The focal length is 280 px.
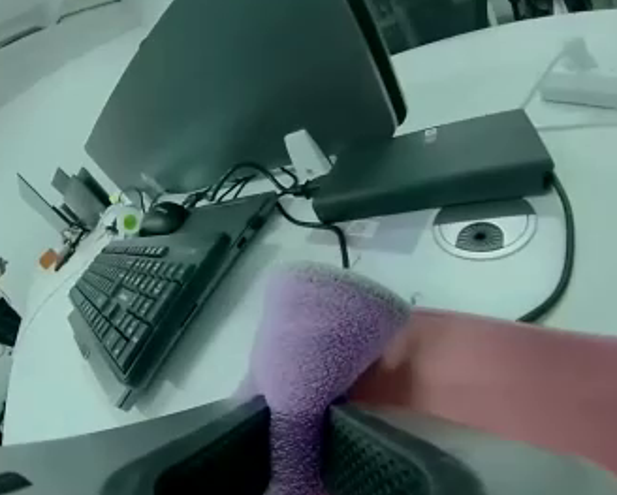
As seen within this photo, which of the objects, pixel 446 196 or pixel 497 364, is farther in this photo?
pixel 446 196

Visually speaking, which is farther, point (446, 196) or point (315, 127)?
point (315, 127)

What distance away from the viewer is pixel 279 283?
10.7 cm

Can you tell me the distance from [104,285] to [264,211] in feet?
0.781

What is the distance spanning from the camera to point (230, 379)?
0.588 feet

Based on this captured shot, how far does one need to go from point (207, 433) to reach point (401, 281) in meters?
0.137

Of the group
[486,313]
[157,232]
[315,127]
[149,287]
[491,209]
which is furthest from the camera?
[157,232]

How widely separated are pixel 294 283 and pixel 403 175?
0.481ft

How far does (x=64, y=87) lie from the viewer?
8.882 ft

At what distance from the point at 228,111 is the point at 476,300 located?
13.19 inches

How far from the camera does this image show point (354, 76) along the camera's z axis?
9.26 inches

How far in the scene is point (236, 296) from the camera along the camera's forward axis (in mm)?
244

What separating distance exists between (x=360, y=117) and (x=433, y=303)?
19.8 centimetres

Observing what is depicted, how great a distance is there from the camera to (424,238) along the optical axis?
0.187 metres

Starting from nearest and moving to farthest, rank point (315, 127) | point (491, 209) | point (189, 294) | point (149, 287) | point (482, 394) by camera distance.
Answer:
point (482, 394), point (491, 209), point (189, 294), point (149, 287), point (315, 127)

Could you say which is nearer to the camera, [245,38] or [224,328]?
[224,328]

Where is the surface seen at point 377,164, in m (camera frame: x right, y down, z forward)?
(0.059, -0.072, 0.238)

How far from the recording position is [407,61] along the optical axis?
0.585m

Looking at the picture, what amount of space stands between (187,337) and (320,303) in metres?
0.185

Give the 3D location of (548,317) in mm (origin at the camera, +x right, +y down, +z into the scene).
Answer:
(113, 32, 109)

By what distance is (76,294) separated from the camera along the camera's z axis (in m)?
0.393

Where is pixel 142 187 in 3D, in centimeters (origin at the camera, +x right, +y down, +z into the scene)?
(-41.2, -15.2, 63.8)

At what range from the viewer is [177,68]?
306mm
